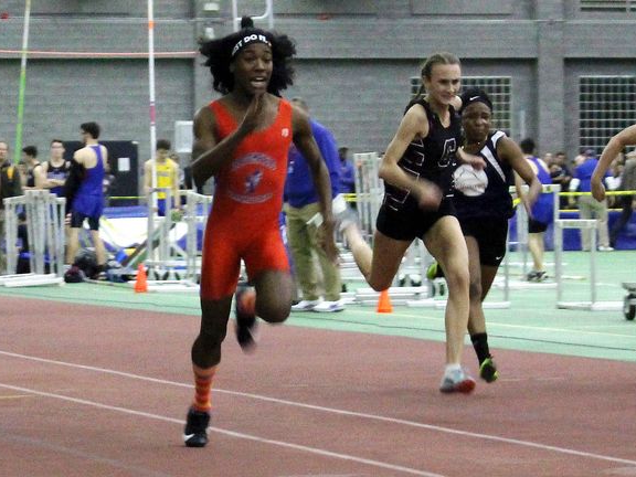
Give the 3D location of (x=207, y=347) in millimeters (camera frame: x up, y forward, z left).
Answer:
(-544, 8895, 555)

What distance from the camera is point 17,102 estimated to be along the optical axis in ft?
130

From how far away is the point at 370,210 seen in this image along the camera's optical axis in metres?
20.9

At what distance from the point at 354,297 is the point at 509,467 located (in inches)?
471

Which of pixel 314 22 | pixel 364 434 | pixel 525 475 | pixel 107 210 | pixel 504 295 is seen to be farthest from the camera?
pixel 314 22

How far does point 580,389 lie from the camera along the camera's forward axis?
1141cm

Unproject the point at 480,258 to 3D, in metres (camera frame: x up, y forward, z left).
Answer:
(-0.14, 12.08, -1.11)

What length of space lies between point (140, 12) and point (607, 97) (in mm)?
11714

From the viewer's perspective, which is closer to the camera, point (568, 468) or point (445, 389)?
point (568, 468)

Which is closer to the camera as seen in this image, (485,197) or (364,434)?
(364,434)

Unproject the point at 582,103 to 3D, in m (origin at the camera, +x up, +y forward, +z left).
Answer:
(3.30, 43.38, -6.45)

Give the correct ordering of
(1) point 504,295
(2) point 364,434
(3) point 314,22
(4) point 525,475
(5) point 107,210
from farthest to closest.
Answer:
(3) point 314,22 → (5) point 107,210 → (1) point 504,295 → (2) point 364,434 → (4) point 525,475

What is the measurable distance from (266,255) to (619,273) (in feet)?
61.4

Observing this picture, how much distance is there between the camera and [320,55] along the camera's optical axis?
41126 millimetres

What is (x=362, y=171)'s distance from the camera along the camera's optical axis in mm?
21410

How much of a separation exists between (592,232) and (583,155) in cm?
2428

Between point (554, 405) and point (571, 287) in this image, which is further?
point (571, 287)

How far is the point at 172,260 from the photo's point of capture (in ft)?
80.7

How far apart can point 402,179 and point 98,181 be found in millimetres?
14552

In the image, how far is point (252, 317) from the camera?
29.8ft

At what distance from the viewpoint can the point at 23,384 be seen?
38.8 ft

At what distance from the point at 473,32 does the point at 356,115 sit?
3.48 meters

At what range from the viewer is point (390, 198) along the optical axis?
37.4ft
